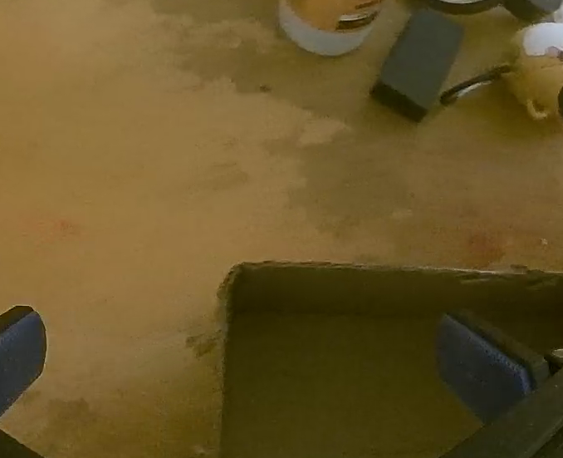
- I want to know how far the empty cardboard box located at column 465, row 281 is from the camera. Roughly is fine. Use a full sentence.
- The range from the camera to the empty cardboard box located at column 465, row 281 is 22 cm.
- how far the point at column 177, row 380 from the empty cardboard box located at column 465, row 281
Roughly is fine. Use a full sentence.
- Taking depth into account, the point at column 177, row 380 and the empty cardboard box located at column 465, row 281 are 13 cm apart.
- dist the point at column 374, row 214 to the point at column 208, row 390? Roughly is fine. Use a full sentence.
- The 3D distance between the point at column 374, row 214 and the point at column 208, row 390 comes to 12 cm.
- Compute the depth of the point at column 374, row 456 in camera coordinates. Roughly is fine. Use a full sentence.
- The distance between the lens and the point at column 374, row 456 is 26 cm.
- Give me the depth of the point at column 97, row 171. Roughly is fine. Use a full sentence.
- The camera sees the point at column 97, row 171 at a depth of 29 cm.
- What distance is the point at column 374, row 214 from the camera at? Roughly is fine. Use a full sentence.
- The point at column 374, row 214 is at a depth of 30 cm.
